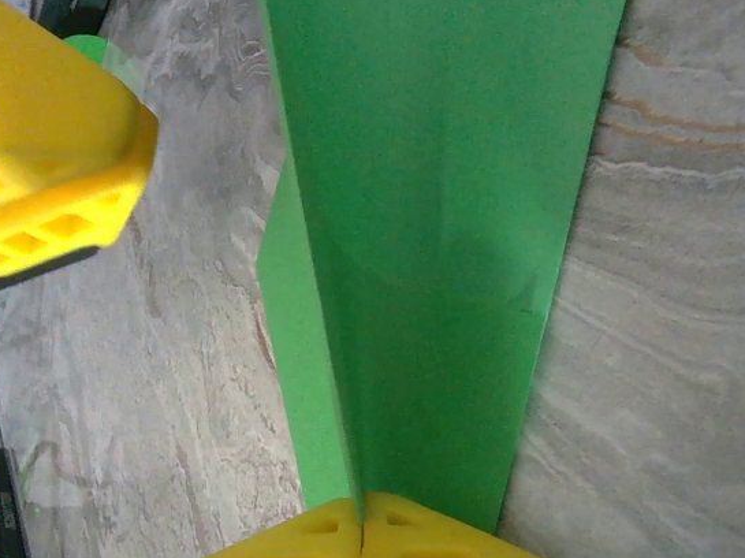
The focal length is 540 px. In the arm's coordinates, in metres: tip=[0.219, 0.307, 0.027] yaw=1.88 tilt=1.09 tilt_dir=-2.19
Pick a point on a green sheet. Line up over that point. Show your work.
Green sheet: at (440, 111)
Spot straight below the gripper: (409, 521)
Offset right in the picture ≈ 0.020 m
Offset up in the picture ≈ 0.081 m
Picture right, in the arm's axes = (cos(yaw), sin(yaw)) = (cos(1.88), sin(1.88)) = (-0.304, 0.953)
Picture up, in the arm's axes = (-sin(yaw), cos(yaw)) = (-0.953, -0.304)
Move = offset right × picture right + offset up × picture up = 0.020 × (-0.304, 0.953) + 0.081 × (-0.953, -0.304) = (-0.083, -0.006) m
Goal = tip + move = (0.219, 0.307) + (-0.083, -0.006) = (0.136, 0.301) m
Distance to move = √((-0.083)² + (-0.006)²) = 0.083 m
Lined up already (within 0.02 m)? 0.083 ≥ 0.02, so no
